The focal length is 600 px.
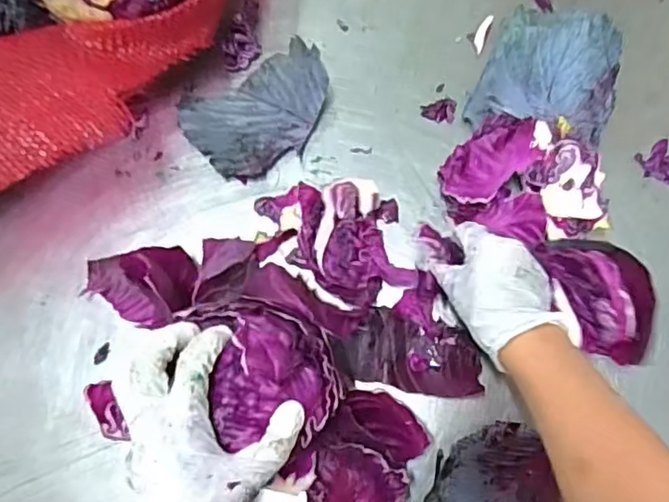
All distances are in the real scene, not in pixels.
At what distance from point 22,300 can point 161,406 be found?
244 millimetres

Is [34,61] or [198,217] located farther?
[198,217]

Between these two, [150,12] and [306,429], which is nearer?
[306,429]

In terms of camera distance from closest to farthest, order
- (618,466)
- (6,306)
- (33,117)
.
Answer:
(618,466) < (33,117) < (6,306)

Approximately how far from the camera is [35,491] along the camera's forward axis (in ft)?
1.732

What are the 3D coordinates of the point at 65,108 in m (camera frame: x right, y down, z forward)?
(-0.199, -0.102, 0.506)

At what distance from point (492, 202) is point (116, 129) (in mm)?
319

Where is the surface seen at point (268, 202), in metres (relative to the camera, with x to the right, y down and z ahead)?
(-0.057, -0.041, 0.571)

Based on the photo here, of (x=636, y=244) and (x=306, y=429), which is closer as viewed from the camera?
(x=306, y=429)

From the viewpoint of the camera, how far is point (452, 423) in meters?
0.518

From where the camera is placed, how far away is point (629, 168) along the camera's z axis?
562 millimetres

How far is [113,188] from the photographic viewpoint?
0.594 meters

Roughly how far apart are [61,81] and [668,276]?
0.536m

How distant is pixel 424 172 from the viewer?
1.906 ft

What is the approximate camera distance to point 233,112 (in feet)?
1.971

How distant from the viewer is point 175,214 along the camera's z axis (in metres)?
0.587

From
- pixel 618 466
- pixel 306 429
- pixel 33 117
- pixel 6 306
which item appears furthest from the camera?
pixel 6 306

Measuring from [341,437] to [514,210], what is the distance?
25.6 cm

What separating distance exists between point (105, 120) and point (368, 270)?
0.787 ft

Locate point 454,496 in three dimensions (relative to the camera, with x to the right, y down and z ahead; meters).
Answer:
(0.103, 0.211, 0.485)

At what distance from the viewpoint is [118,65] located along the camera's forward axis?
0.531 meters

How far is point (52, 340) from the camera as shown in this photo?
560 mm
